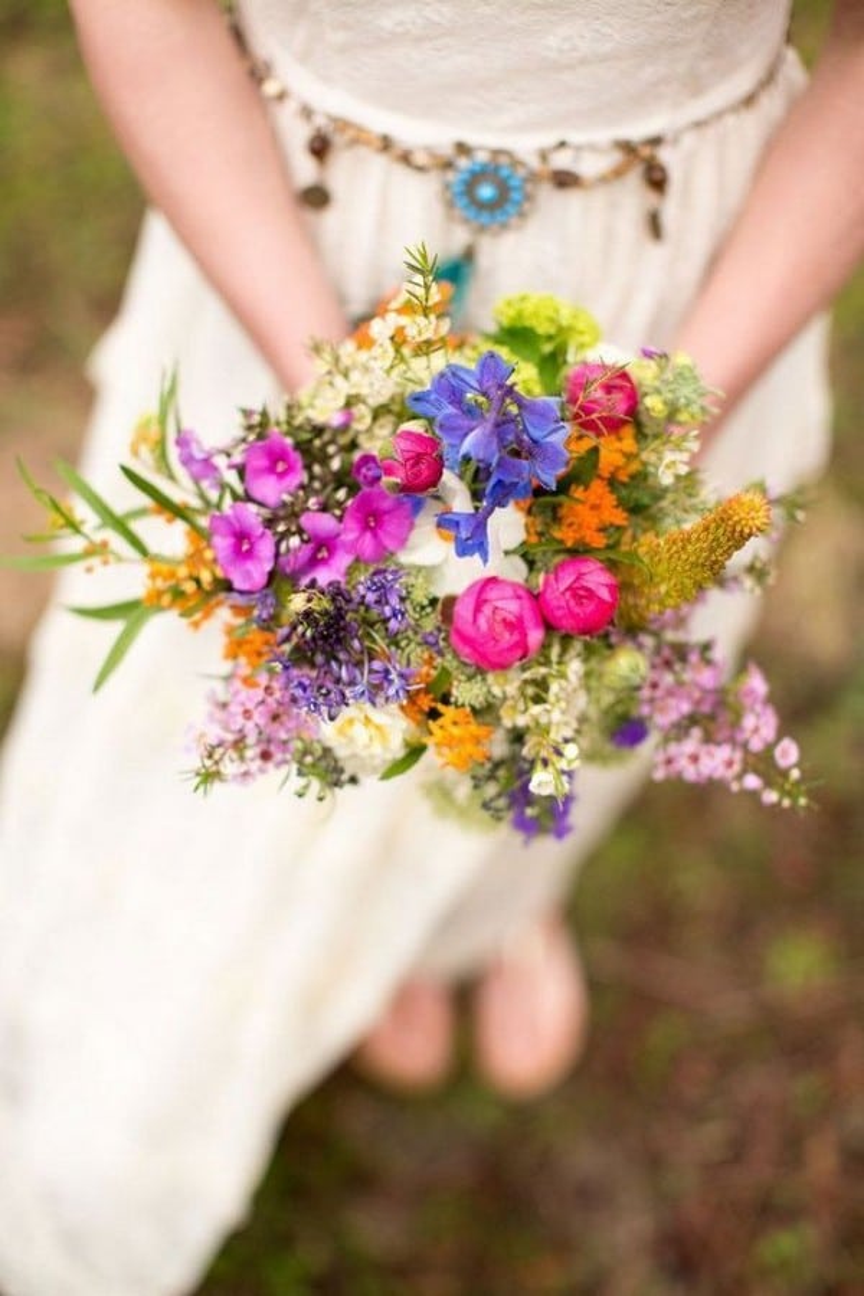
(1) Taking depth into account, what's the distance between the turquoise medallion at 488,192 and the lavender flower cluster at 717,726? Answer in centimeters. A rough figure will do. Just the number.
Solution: 30
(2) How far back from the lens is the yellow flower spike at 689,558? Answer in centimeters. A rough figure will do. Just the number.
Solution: 83
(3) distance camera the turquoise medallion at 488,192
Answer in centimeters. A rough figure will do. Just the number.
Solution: 103
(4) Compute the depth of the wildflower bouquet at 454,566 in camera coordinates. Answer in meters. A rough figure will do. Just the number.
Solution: 0.88
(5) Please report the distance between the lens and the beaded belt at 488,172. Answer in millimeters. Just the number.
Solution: 1030
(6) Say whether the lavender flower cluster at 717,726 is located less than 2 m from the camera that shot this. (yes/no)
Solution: yes
